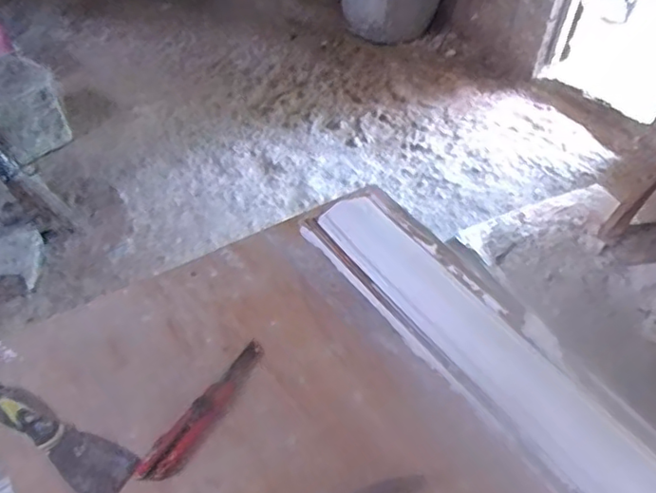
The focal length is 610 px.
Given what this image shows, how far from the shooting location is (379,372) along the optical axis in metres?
0.71

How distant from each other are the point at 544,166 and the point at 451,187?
390mm

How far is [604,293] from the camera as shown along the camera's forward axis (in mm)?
1909

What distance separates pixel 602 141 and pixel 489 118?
17.88 inches

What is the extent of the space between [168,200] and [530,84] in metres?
1.69

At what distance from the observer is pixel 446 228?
2.07m

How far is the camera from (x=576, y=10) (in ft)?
8.37

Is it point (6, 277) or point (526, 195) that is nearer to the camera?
point (6, 277)

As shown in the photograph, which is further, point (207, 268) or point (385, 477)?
point (207, 268)

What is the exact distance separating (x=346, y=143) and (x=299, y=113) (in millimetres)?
265

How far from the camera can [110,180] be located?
6.949ft

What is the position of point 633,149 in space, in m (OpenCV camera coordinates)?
(1.203, -0.383, 2.439)

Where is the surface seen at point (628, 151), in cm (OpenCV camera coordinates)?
(118.7, -37.6, 244.3)

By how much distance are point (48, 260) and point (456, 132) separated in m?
1.57

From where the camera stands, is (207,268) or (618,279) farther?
(618,279)

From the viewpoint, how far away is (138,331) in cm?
73.1

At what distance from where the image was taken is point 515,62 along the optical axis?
270.7 centimetres

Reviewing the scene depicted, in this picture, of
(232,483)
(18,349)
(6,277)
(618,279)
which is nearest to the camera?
(232,483)

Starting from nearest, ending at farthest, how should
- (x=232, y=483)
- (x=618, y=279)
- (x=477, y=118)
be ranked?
(x=232, y=483)
(x=618, y=279)
(x=477, y=118)

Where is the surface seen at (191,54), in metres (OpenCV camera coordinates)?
(-0.617, -0.866, 2.691)

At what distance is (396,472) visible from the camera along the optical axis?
0.64 meters

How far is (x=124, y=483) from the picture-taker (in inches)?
23.45

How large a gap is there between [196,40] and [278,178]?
987mm
